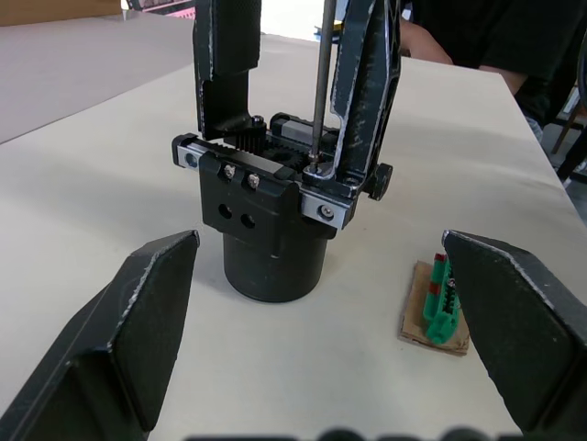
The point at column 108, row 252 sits 172 mm from the camera.
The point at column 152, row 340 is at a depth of 69 mm.
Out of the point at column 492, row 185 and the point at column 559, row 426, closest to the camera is the point at column 559, row 426.
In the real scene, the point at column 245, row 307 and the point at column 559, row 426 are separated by 116 mm, point to point.
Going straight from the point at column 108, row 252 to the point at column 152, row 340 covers 119 mm.
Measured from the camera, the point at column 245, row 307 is 157 mm away.
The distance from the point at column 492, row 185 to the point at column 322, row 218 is 194 mm.
